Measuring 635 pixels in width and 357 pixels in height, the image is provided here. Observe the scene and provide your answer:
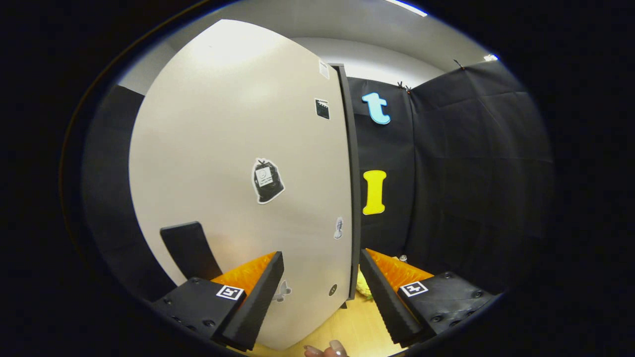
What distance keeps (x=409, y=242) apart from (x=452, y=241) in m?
0.368

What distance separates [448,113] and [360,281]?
1115 millimetres

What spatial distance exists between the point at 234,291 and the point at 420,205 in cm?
114.0

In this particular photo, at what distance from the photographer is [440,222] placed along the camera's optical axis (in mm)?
791

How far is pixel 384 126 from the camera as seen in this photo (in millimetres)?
915

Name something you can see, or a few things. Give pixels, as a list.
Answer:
- wooden floor (357, 323)
- shoe cabinet door (238, 163)
- dark bag-shaped sticker (268, 180)

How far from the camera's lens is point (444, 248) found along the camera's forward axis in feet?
2.367

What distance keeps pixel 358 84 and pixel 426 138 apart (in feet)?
1.986

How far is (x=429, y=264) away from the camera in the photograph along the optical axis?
0.820 metres

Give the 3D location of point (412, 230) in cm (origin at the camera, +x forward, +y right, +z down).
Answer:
(98.5, 64.6, 37.3)

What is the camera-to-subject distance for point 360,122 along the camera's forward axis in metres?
0.891

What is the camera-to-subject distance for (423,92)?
77.5cm

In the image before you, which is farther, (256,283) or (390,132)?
(390,132)

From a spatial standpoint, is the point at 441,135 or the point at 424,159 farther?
the point at 424,159

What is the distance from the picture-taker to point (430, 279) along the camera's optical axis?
6.5 centimetres

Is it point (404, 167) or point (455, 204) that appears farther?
point (404, 167)

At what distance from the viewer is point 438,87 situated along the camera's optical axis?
2.041 feet

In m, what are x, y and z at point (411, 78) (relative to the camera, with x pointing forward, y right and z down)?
(0.886, 0.735, -0.996)
